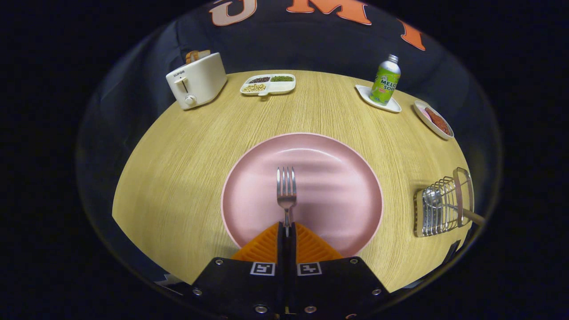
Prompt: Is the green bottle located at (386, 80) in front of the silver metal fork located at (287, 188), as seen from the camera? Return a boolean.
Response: False

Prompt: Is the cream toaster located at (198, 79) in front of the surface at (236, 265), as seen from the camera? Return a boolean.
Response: False

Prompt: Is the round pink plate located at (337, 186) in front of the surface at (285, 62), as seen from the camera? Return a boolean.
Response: True

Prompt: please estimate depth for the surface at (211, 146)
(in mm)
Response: 239 mm.

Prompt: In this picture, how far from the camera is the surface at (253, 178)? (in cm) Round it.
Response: 19 cm.

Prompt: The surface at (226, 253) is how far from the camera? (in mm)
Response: 138 mm.

